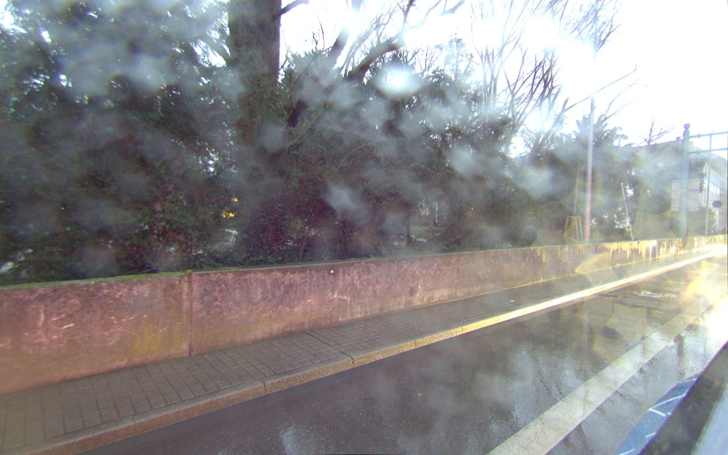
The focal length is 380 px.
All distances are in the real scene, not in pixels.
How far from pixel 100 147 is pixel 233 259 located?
3.21 metres

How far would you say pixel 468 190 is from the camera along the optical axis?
32.0 ft

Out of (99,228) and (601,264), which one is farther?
(601,264)

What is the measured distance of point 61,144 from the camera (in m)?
5.06

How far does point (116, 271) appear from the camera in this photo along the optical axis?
5.13 meters

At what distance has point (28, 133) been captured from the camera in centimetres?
446

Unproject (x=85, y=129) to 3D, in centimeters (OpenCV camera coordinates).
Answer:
(-358, -118, 493)

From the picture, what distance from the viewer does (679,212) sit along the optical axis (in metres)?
27.8

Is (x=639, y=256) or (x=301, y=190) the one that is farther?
(x=639, y=256)

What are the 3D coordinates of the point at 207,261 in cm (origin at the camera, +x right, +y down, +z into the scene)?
(-282, 69, 702)

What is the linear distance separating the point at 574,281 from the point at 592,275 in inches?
54.0

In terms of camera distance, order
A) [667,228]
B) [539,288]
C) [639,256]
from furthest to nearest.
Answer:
[667,228]
[639,256]
[539,288]

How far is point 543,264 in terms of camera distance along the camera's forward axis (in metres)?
9.05

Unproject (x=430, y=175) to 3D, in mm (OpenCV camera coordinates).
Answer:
(1682, -1090, 8928)

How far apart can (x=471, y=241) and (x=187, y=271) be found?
21.2 ft

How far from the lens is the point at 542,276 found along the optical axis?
903cm

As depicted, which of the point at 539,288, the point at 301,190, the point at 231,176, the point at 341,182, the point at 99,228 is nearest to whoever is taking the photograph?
the point at 99,228

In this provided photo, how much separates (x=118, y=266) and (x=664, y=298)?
1000 cm

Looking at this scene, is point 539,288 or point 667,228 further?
point 667,228

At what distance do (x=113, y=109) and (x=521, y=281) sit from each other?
26.9 feet

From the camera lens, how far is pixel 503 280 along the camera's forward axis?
7853 mm

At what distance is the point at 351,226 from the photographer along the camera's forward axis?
6842mm

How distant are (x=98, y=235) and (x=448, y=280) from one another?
528 centimetres
